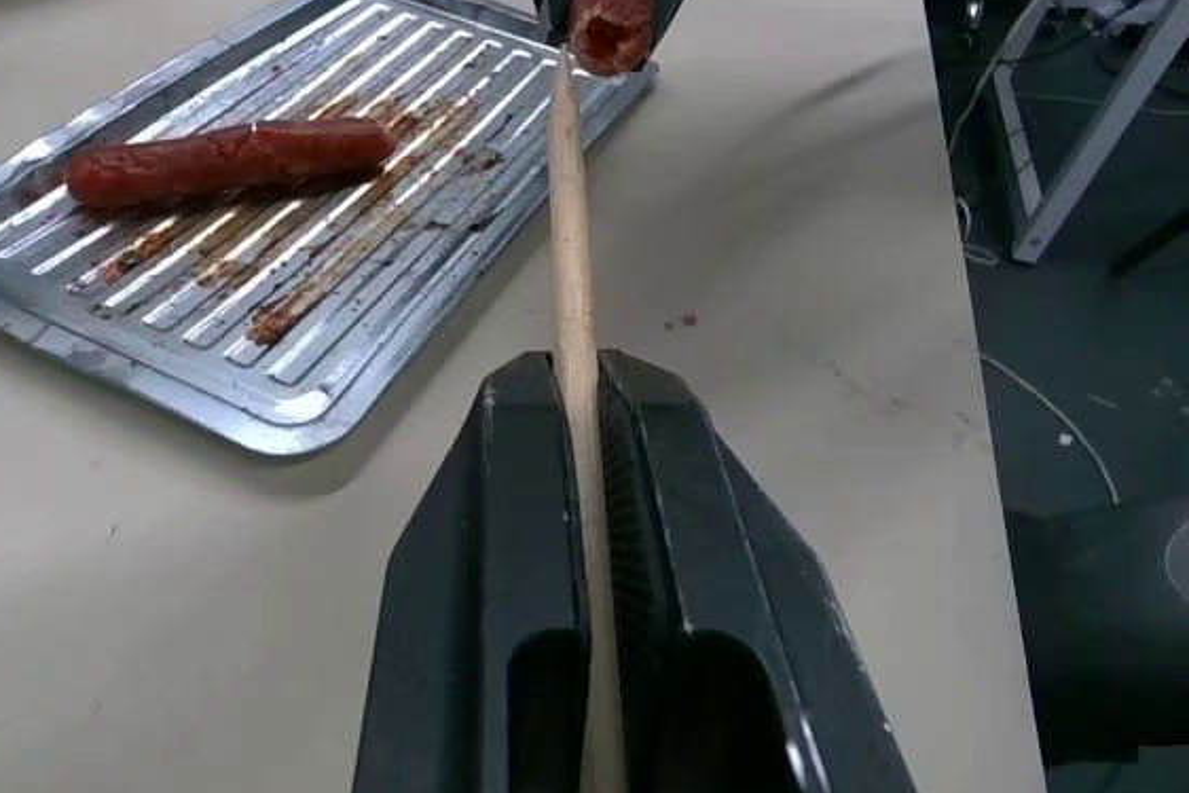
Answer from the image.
Query: Please work out how wide the sausage at (x=345, y=151) is. Tell me briefly.
Result: Around 1.7 centimetres across.
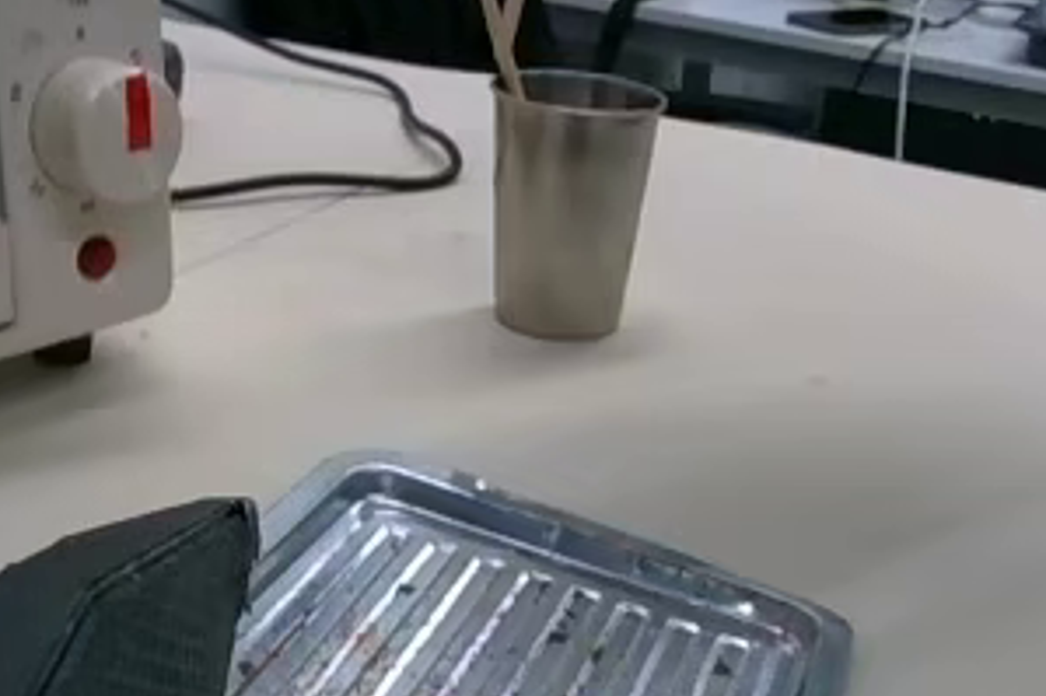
Query: Please work out how wide the cup at (x=575, y=141) is. Tell me briefly.
Result: Around 5.2 centimetres across.
